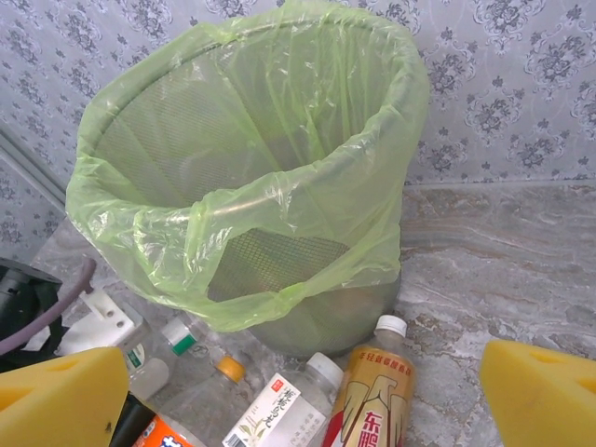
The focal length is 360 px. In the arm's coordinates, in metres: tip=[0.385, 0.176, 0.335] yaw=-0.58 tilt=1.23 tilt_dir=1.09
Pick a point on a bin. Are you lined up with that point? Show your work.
Bin: at (307, 242)
Going straight down, the gripper lands: below the image
Offset right in the image ≈ -0.015 m
Offset up in the image ≈ 0.101 m
Image right, in the arm's axes = (cos(yaw), sin(yaw)) = (cos(-0.58), sin(-0.58)) = (0.836, -0.548)
Image up, in the arm's axes = (-sin(yaw), cos(yaw)) = (0.548, 0.836)
Move = offset right · image right + offset up · image up = -0.015 · (0.836, -0.548) + 0.101 · (0.548, 0.836) = (0.043, 0.093) m
Goal = tip + move = (0.385, 0.176) + (0.043, 0.093) = (0.428, 0.269) m
Distance to move = √(0.043² + 0.093²) = 0.102 m
Lined up (within 0.02 m)? 0.102 ≥ 0.02, so no
